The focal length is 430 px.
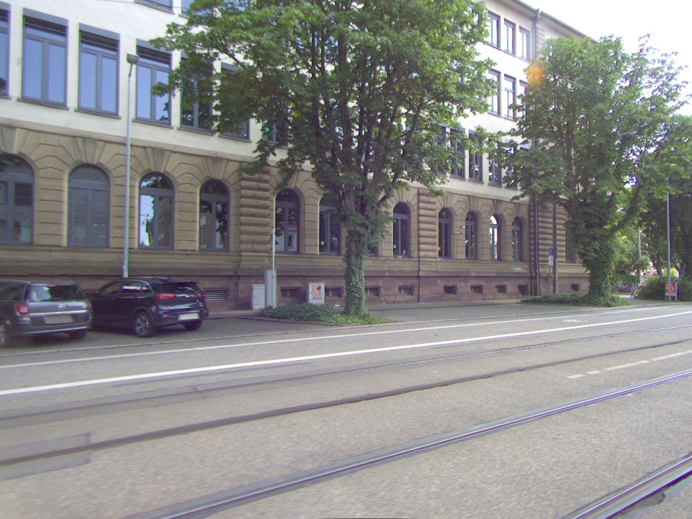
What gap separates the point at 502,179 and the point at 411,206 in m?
5.91

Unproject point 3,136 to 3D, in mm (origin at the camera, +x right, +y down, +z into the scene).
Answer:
(-11328, -3928, 14806)

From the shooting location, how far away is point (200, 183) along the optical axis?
18396mm

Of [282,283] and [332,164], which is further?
[282,283]

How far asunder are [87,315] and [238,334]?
11.9 ft

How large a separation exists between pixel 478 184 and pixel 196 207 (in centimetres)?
1715

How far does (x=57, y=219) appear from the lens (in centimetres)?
1560

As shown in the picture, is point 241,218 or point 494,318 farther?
point 241,218

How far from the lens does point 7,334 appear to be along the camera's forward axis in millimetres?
9985

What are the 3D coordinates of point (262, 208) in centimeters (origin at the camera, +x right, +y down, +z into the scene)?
(-370, -219, 1919)

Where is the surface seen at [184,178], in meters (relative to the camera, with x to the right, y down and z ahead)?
(-6.55, -3.18, 17.78)

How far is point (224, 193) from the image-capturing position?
18.9 meters

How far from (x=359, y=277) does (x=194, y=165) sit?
8506 mm

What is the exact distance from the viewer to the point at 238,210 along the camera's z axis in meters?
18.7

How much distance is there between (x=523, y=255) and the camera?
28821 millimetres

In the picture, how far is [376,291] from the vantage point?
22.3m

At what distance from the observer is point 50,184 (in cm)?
1547

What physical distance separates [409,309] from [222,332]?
9.47 metres

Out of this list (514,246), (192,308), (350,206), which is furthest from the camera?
(514,246)

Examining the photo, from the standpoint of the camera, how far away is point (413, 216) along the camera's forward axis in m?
23.8

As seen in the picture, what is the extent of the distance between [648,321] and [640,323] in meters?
0.91

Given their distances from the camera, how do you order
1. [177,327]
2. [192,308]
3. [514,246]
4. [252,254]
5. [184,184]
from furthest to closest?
[514,246], [252,254], [184,184], [177,327], [192,308]

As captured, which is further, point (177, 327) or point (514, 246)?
point (514, 246)
